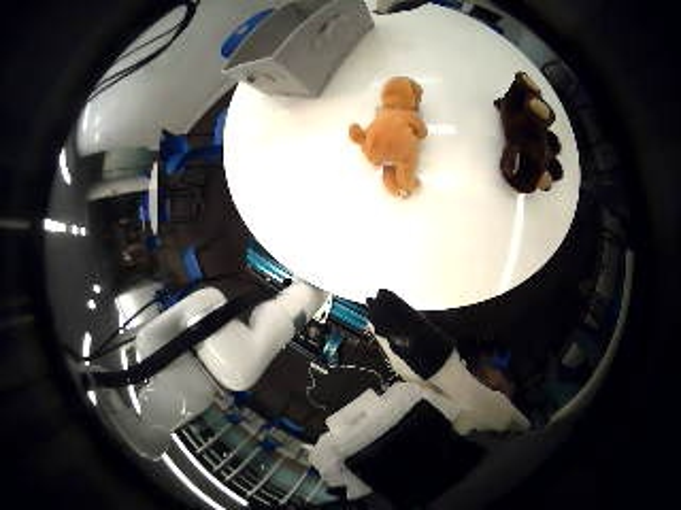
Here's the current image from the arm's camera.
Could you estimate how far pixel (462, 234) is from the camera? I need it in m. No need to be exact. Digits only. 0.24
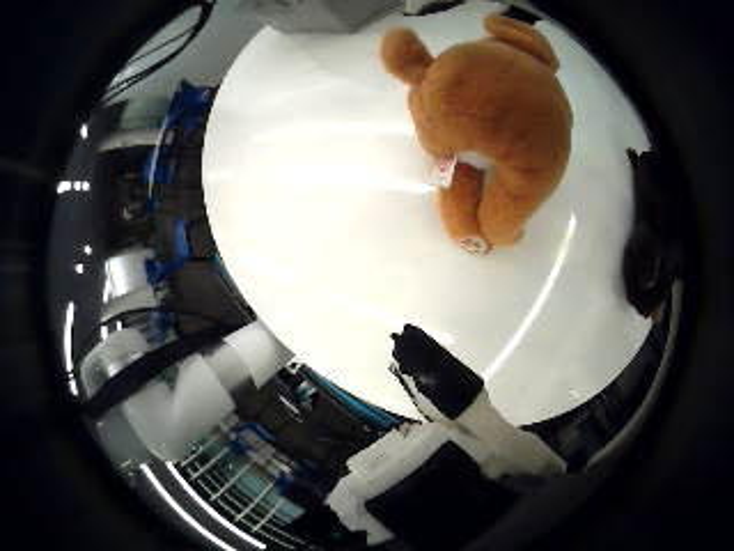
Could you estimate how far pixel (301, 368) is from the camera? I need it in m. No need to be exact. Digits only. 0.34
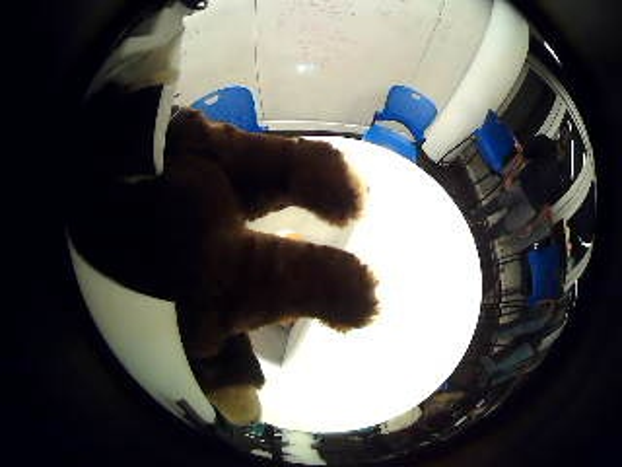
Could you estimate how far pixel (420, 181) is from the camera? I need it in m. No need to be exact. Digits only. 0.52
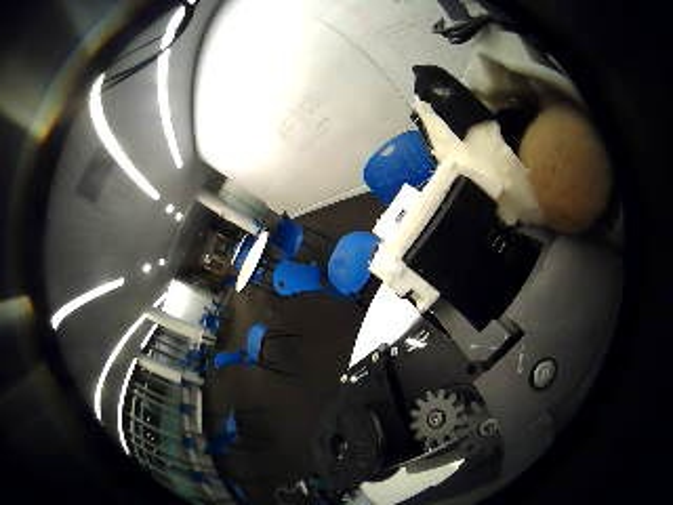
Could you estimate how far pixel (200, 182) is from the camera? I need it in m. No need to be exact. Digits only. 3.62
